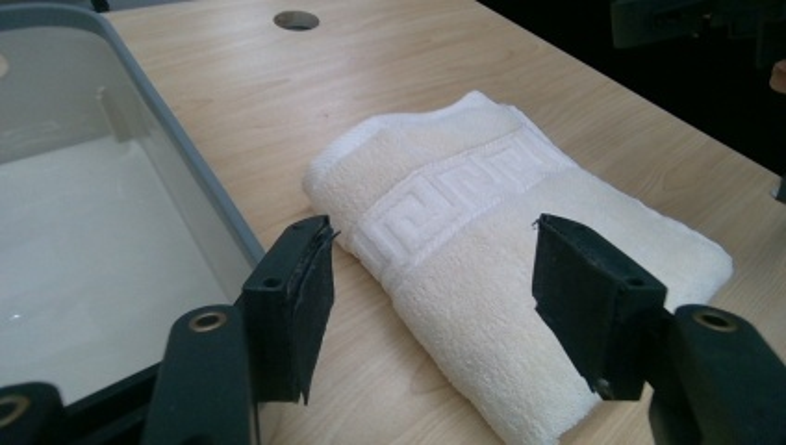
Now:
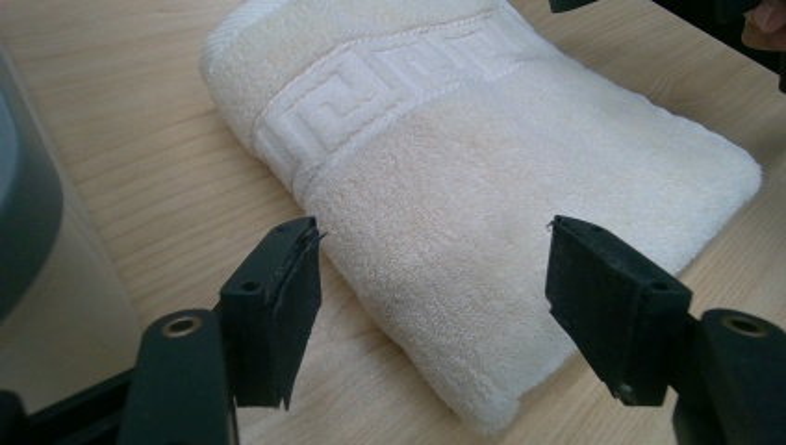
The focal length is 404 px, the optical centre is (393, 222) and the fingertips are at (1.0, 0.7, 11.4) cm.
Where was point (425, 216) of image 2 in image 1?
[485, 304]
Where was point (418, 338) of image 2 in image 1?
[485, 393]
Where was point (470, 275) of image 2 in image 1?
[521, 348]
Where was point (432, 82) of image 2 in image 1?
[481, 198]
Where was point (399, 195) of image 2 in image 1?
[466, 289]
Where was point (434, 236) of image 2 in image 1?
[493, 319]
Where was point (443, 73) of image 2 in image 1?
[487, 189]
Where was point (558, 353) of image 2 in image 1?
[585, 404]
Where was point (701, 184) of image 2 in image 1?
[684, 274]
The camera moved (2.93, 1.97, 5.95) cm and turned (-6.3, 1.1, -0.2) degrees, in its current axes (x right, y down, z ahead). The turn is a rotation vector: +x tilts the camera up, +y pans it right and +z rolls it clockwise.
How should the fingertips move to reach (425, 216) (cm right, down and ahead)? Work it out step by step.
Same point in image 1: (485, 304)
Lens distortion: small
With the camera's turn undone = (485, 304) rotated by (6.3, -1.1, 0.2) degrees = (475, 259)
Disparity in x = 475 - 425 = 50 px
Pixels from centre = 475 - 393 = 82 px
Depth = (focal length * move right - pixels from centre * move ahead) / disparity = (404 * 2.93 - 82 * 5.95) / 50 = (1183.72 - 487.9) / 50 = 695.82 / 50 = 13.9 cm
Right of the camera = (x - centre x) * depth / focal length = (425 - 393) * 13.9 / 404 = 1.1 cm
Down from the camera = (y - centre y) * depth / focal length = (216 - 222) * 13.9 / 404 = -0.2 cm
Offset = (right, down, depth) - fingertips = (1.1, -0.2, 13.9) - (1.0, 0.7, 11.4) = (0.1, -0.9, 2.5) cm
Between the fingers? no
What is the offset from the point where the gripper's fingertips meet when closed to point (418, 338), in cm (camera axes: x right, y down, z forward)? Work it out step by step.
Same point in image 1: (485, 393)
Lens distortion: small
With the camera's turn undone = (485, 393) rotated by (6.3, -1.1, 0.2) degrees = (473, 342)
Disparity in x = 473 - 418 = 55 px
Pixels from centre = 473 - 393 = 80 px
Depth = (focal length * move right - pixels from centre * move ahead) / disparity = (404 * 2.93 - 80 * 5.95) / 55 = (1183.72 - 476) / 55 = 707.72 / 55 = 12.9 cm
Right of the camera = (x - centre x) * depth / focal length = (418 - 393) * 12.9 / 404 = 0.8 cm
Down from the camera = (y - centre y) * depth / focal length = (338 - 222) * 12.9 / 404 = 3.7 cm
Offset = (right, down, depth) - fingertips = (0.8, 3.7, 12.9) - (1.0, 0.7, 11.4) = (-0.2, 3.0, 1.5) cm
Between the fingers? no
